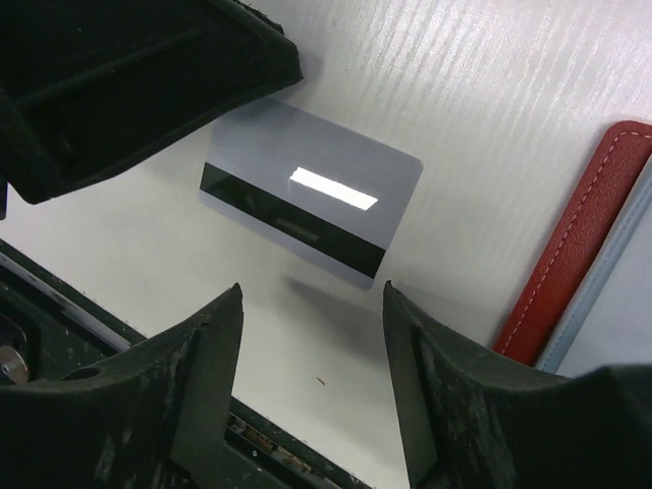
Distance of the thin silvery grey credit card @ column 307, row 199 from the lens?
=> Somewhere near 15.6 cm.
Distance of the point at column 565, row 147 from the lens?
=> Somewhere near 11.7 cm.
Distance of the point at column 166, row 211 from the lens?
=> Somewhere near 18.6 cm.
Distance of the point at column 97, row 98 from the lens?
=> Somewhere near 9.9 cm.
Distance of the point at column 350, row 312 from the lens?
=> Somewhere near 16.1 cm.
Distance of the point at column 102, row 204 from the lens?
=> Somewhere near 20.2 cm.
